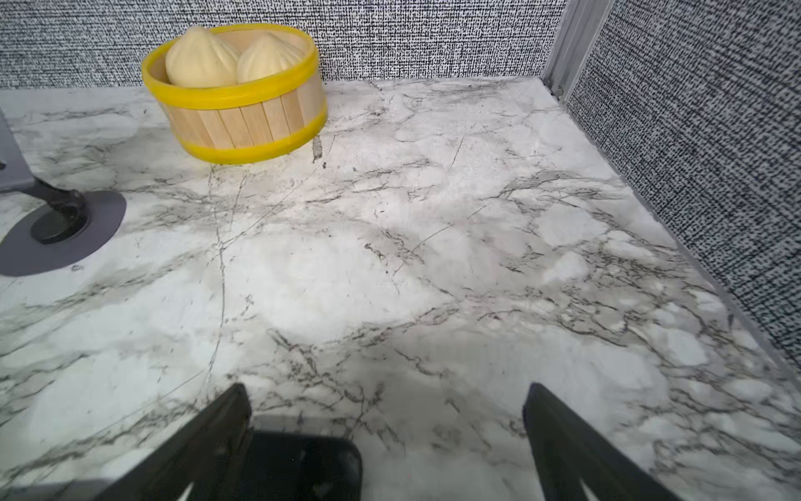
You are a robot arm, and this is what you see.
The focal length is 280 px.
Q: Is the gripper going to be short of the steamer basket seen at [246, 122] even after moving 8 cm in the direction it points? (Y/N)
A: Y.
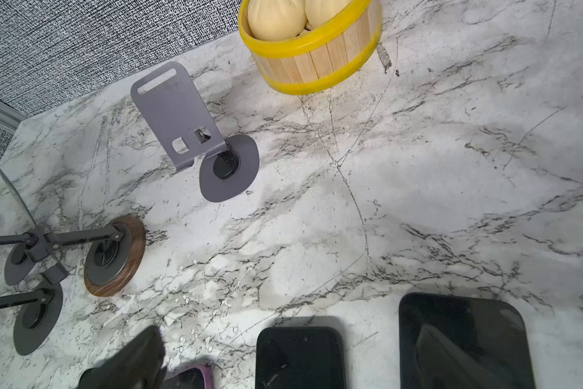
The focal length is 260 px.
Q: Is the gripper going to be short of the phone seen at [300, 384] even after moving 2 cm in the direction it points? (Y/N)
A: Y.
